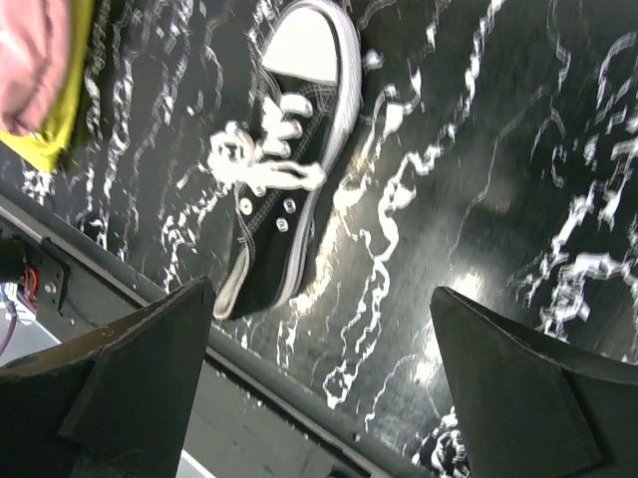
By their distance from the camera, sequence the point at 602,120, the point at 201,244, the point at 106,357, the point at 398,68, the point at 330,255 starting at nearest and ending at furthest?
1. the point at 106,357
2. the point at 602,120
3. the point at 398,68
4. the point at 330,255
5. the point at 201,244

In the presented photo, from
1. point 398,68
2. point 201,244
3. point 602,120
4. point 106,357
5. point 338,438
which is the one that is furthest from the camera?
point 201,244

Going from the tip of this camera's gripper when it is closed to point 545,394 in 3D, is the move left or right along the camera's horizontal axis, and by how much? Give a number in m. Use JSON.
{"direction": "right", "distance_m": 0.044}

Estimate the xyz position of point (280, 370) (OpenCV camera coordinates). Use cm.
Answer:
(-4.1, 12.4, 37.8)

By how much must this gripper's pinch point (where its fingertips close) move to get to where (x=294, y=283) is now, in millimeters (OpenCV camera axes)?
(-23, 16, 193)

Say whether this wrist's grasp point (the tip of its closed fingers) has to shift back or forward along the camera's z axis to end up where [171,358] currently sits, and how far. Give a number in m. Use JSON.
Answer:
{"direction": "back", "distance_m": 0.038}

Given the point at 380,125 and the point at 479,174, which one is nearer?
the point at 479,174

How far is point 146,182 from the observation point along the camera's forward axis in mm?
429

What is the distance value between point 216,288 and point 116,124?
22.5 centimetres

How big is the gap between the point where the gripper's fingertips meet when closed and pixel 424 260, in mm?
174

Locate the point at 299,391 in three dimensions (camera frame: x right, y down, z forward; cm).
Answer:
(-2.2, 14.3, 37.3)

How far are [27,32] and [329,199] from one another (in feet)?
1.257

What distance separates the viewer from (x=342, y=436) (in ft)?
1.204

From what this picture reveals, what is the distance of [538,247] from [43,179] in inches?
23.05

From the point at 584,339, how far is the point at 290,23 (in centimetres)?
30.3

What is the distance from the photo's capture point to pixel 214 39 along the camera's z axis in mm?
366

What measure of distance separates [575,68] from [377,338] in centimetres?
23.8

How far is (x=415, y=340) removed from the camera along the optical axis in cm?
31.4

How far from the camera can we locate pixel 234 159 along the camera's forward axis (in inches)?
11.30

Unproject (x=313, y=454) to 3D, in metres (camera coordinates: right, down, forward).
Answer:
(-0.009, 0.201, 0.368)

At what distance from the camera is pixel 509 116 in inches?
10.44

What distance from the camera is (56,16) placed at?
15.88 inches

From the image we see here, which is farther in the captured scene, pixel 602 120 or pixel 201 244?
pixel 201 244

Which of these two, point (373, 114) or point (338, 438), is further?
point (338, 438)

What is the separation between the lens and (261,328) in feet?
1.251

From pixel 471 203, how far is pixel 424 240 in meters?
0.044

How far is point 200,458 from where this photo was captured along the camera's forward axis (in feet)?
1.430
